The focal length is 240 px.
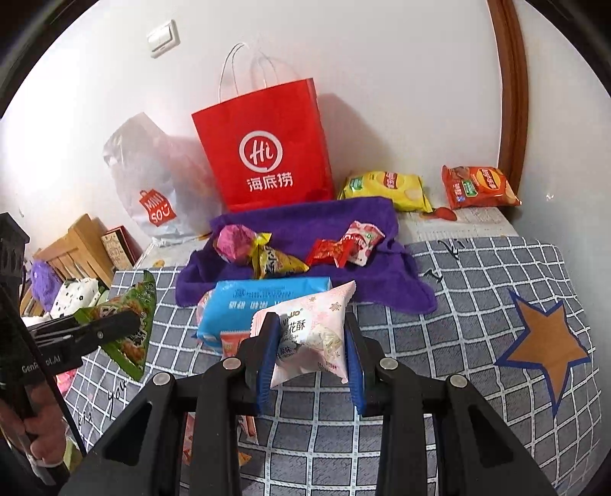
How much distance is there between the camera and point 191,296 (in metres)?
0.342

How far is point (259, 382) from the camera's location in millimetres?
71

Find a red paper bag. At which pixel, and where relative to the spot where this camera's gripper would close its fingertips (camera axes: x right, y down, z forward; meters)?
(264, 152), offset (-0.087, -0.234, 0.269)

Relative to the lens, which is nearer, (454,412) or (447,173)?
(454,412)

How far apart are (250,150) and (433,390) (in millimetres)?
444

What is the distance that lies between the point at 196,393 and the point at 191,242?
1.671ft

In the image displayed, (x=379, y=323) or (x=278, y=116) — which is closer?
(x=379, y=323)

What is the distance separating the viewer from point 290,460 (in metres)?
0.169

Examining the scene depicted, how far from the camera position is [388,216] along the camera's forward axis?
37.5 centimetres

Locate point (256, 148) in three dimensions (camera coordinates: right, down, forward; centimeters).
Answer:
(-9.9, -20.5, 39.3)

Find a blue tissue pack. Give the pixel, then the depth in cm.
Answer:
(259, 301), 26.0 cm

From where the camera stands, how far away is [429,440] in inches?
6.12

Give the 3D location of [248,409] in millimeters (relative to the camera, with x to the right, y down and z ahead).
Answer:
(-20, 50, 64)

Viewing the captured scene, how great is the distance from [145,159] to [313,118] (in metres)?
0.334

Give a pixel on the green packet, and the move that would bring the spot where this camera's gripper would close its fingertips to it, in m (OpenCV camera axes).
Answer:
(133,305), offset (-0.141, 0.000, 0.017)

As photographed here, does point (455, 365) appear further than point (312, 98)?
No

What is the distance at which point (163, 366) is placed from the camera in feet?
0.890

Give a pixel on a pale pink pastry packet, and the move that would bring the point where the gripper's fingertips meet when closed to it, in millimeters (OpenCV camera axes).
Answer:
(309, 327), offset (-1, -5, -25)

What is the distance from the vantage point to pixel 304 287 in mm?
265

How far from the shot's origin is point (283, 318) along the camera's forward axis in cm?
11.8

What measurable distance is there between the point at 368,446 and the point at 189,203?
517 mm
